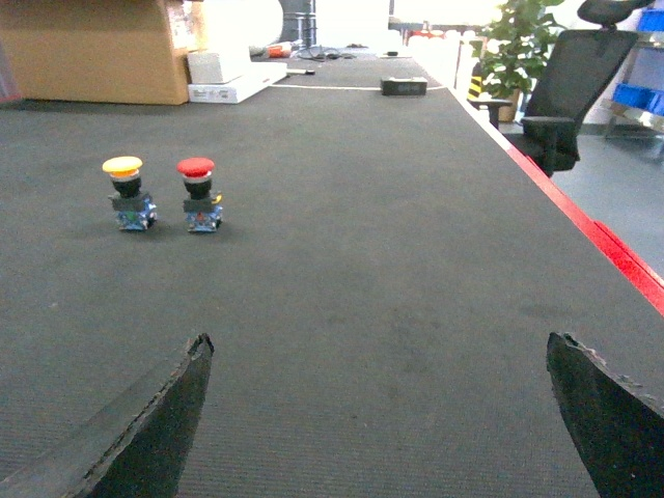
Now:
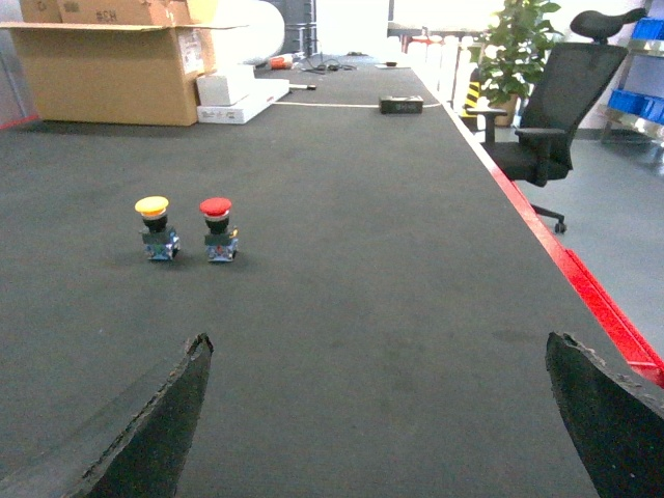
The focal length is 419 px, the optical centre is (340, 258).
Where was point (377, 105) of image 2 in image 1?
[378, 87]
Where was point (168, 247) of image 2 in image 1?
[142, 215]
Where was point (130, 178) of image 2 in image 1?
[110, 152]
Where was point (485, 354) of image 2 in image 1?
[512, 331]
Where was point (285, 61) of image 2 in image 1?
[284, 50]
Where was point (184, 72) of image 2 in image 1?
[173, 46]
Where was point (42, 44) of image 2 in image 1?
[19, 14]
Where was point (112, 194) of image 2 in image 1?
[88, 166]
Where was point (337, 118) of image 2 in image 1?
[336, 99]
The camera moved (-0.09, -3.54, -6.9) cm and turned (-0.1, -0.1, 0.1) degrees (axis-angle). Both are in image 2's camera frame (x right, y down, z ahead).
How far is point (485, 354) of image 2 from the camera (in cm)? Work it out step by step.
Same point in image 1: (512, 331)
Lens distortion: small
Without the rotation = (512, 331) rotated by (0.1, 0.1, -0.1) degrees = (513, 330)
Parallax in x = 513 - 485 = 28 px
Pixels from centre = 513 - 340 = 173 px
Depth = (focal length * move right - pixels from centre * move ahead) / parallax = (419 * (-0.09) - 173 * (-6.9)) / 28 = (-37.71 - (-1193.7)) / 28 = 1155.99 / 28 = 41.3 cm
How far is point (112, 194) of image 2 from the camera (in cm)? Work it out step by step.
Same point in image 1: (88, 166)
Lens distortion: small
Without the rotation = (88, 166) rotated by (0.1, 0.1, -0.1) degrees = (89, 166)
Parallax in y = 166 - 194 = -28 px
Pixels from centre = 166 - 258 = -92 px
Depth = (focal length * move down - pixels from centre * move ahead) / parallax = (419 * (-3.54) - (-92) * (-6.9)) / (-28) = (-1483.26 - 634.8) / (-28) = -2118.06 / (-28) = 75.6 cm
